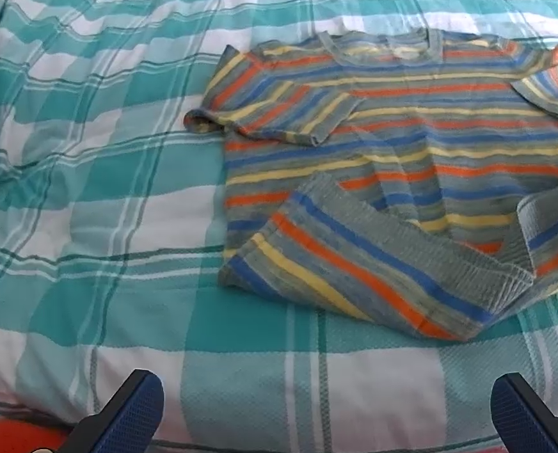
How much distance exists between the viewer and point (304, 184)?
334 millimetres

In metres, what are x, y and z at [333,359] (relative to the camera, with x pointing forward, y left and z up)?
(0.245, -0.034, -0.087)

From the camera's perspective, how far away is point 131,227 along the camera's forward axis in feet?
1.19

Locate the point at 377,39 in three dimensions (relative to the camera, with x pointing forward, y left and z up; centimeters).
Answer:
(49.3, -12.8, 26.1)

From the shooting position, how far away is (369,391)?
0.23 meters

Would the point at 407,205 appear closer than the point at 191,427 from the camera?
No

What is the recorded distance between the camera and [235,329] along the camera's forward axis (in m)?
0.27

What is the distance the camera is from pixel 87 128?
1.618 ft

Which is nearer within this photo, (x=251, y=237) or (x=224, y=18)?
(x=251, y=237)

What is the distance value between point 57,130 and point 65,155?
6.8 cm

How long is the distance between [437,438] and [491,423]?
0.04m

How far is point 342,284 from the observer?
261mm

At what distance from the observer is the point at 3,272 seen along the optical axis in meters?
0.35

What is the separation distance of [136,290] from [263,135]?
0.630ft

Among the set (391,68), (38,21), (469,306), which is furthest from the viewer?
(38,21)

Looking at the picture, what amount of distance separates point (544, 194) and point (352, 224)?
17.0 cm

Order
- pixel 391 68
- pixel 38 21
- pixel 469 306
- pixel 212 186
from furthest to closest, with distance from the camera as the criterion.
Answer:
pixel 38 21, pixel 391 68, pixel 212 186, pixel 469 306

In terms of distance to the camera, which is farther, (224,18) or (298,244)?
(224,18)

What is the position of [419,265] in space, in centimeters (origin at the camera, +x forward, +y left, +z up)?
(25.9, -9.6, -2.6)

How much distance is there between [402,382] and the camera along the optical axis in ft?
0.74

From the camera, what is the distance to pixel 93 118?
1.656ft

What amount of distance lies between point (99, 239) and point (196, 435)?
0.21m

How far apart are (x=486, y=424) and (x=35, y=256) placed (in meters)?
0.44
